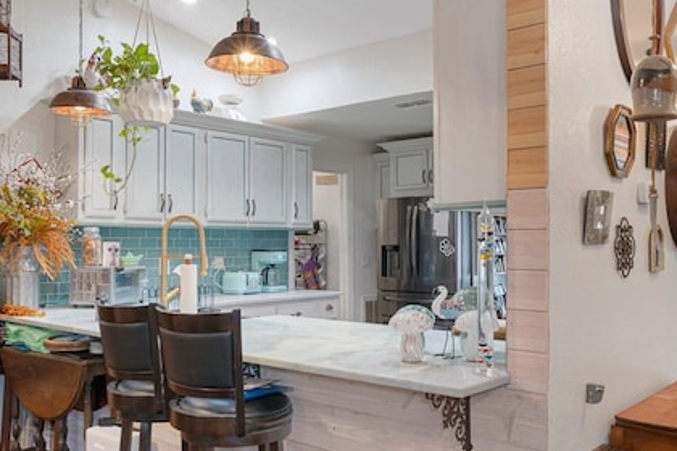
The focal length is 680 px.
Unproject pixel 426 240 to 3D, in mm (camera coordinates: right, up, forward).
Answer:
(794, -143, 6112)

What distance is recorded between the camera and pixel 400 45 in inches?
195

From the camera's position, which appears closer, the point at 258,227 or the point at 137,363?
the point at 137,363

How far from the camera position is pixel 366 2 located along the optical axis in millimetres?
4548

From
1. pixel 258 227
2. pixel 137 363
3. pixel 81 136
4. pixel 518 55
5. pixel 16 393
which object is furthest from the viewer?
pixel 258 227

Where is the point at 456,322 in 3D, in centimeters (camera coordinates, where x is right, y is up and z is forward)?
(40, -33, 227)

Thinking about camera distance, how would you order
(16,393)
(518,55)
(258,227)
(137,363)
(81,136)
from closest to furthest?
(518,55) → (137,363) → (16,393) → (81,136) → (258,227)

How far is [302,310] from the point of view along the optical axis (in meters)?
5.68

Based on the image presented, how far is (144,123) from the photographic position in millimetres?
2811

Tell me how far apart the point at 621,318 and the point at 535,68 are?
103cm

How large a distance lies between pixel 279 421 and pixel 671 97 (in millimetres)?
1625

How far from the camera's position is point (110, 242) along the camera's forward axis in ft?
15.9

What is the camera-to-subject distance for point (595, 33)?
7.87ft

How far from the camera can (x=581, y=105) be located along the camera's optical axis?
226cm

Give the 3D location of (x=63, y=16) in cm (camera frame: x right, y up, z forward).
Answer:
(-186, 141, 465)

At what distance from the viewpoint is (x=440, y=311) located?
239cm

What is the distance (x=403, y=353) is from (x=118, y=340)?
1.08 meters

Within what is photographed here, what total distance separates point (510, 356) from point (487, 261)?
0.32 meters

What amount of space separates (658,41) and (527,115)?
77 centimetres

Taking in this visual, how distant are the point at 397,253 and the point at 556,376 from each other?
14.3ft

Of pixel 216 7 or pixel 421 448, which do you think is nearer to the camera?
pixel 421 448

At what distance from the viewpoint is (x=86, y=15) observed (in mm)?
4777

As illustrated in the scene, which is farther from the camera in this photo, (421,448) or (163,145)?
(163,145)
